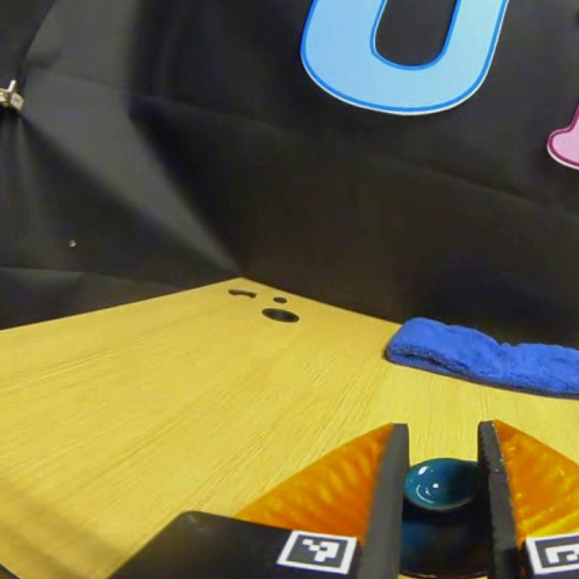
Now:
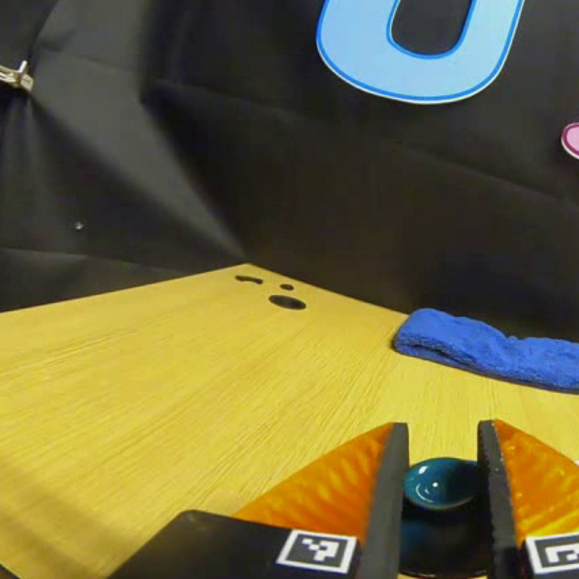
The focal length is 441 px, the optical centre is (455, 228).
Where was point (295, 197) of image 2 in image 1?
[285, 210]
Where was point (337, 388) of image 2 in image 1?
[331, 398]
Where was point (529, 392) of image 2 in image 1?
[522, 397]
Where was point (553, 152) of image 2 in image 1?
[540, 159]
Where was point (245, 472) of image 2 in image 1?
[240, 480]
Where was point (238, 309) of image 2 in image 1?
[232, 322]
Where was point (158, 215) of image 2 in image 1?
[151, 231]
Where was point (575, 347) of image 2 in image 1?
[568, 352]
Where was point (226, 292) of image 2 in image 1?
[219, 307]
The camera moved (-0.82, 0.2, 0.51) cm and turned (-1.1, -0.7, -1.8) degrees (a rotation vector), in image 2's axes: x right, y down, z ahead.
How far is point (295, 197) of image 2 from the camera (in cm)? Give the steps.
In image 1: (285, 210)
Lens distortion: too large to triangulate
Estimated depth ≈ 68.7 cm
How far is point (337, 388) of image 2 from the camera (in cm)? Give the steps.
In image 1: (331, 398)
Lens distortion: too large to triangulate
Estimated depth ≈ 37.9 cm
